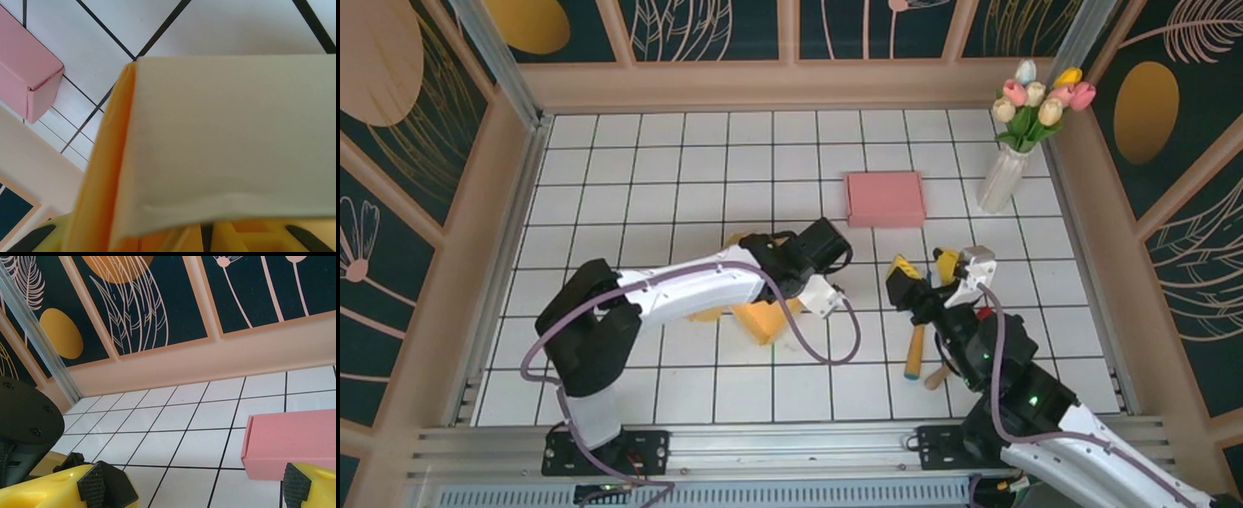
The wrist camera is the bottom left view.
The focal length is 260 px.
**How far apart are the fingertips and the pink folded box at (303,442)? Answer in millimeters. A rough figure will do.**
313 mm

